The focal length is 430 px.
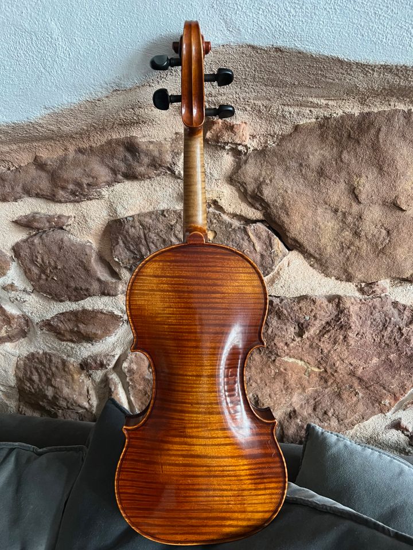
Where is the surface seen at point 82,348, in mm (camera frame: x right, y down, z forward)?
(-317, 188, 1098)

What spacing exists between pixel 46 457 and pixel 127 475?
27 cm

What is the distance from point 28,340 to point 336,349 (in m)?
0.78

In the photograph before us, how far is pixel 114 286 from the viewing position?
1.03 m

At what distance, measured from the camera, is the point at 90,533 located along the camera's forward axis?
74 cm

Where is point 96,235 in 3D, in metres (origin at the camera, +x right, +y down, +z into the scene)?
(-0.26, -0.10, 1.03)

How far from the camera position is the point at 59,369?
1.11 metres

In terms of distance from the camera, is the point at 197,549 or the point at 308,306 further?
the point at 308,306

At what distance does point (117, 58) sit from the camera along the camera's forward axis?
2.67 ft

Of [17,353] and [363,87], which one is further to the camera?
[17,353]

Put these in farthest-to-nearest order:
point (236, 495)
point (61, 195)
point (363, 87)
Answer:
point (61, 195), point (363, 87), point (236, 495)

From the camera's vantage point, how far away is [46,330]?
1.11 m

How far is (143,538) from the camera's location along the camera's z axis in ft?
2.41

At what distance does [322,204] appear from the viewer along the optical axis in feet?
2.97

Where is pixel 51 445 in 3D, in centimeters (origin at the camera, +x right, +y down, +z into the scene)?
(-36, 39, 99)

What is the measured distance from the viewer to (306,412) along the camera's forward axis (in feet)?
3.28

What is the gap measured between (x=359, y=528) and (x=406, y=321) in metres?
0.46

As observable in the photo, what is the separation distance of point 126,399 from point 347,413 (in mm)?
544

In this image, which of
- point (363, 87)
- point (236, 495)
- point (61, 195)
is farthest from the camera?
point (61, 195)

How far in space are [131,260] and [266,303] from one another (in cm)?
40

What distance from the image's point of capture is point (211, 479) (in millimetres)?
705

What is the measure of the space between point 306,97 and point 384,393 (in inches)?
26.6

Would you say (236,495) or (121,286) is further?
(121,286)
